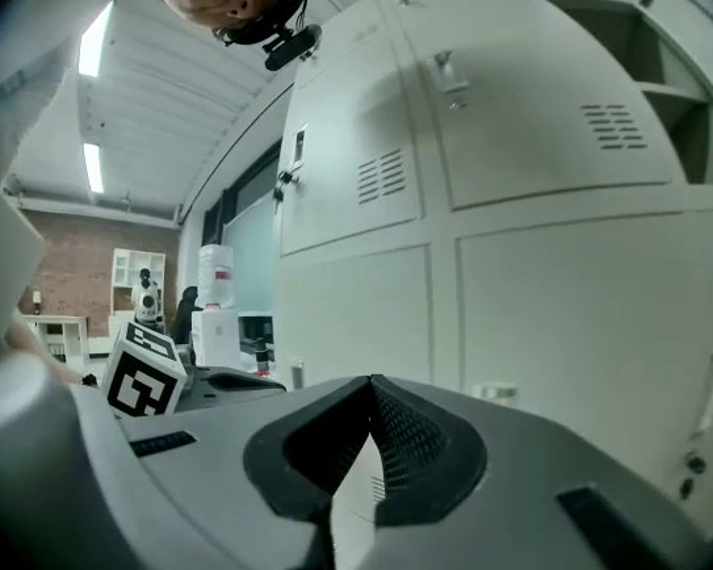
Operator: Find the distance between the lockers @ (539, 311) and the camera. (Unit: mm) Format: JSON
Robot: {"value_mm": 145}
